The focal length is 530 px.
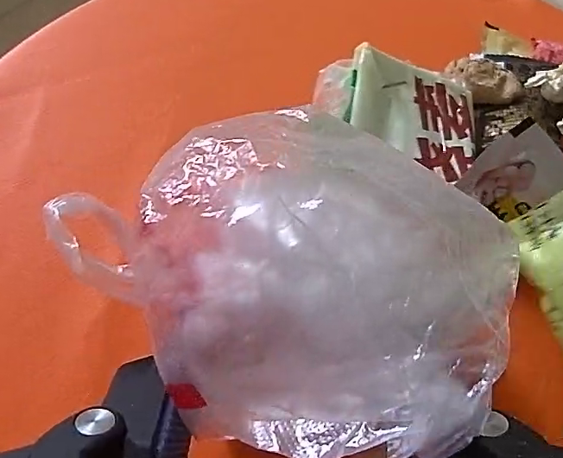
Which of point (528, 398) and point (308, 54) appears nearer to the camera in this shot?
point (528, 398)

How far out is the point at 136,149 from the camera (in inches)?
9.04

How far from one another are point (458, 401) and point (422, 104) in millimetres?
196

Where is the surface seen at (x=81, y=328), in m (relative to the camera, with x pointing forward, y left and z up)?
(0.181, 0.068, -0.035)

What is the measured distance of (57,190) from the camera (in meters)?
0.210

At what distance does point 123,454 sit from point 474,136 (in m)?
0.223

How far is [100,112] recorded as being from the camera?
0.238 m

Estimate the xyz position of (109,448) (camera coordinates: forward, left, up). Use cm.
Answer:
(7.7, 2.6, -3.3)

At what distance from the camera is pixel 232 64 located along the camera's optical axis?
27.1cm

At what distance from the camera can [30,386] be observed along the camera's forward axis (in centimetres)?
16.5

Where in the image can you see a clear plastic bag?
[320,272]

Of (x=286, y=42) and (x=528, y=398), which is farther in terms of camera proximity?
(x=286, y=42)

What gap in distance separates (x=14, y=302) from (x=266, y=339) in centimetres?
13.2

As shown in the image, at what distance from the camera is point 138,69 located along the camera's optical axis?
25.7 cm

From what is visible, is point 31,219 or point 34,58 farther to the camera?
point 34,58

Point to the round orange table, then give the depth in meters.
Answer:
(9, 238), 0.193 meters

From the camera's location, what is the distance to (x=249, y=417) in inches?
3.36

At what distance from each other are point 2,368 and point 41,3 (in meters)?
1.469

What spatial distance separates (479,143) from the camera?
0.252 metres
